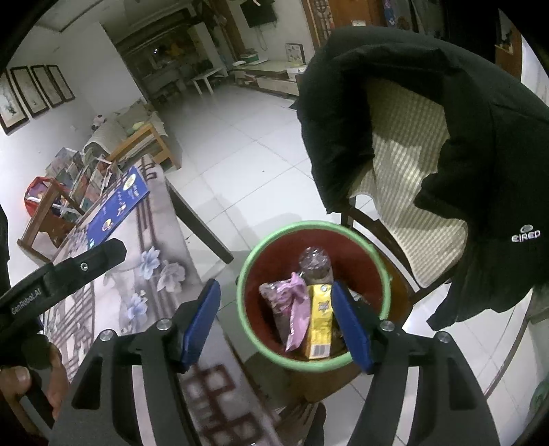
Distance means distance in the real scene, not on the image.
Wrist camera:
- straight-line distance the spot at pixel (212, 359) to the spot at pixel (187, 192): 1.656m.
- 3D dist the spot at pixel (269, 236) to the spot at pixel (414, 313): 0.852m.
- point-to-point distance the spot at pixel (194, 190)–the spot at pixel (353, 256): 1.558m.
- depth at the spot at pixel (414, 313): 0.766m.
- the spot at pixel (194, 190) z distance from camera: 1.640m.
- farther-by the spot at pixel (187, 192) vs the spot at pixel (353, 256): 1.291m.
- farther from viewpoint the spot at pixel (212, 359) vs the spot at pixel (317, 116): The spot at pixel (317, 116).
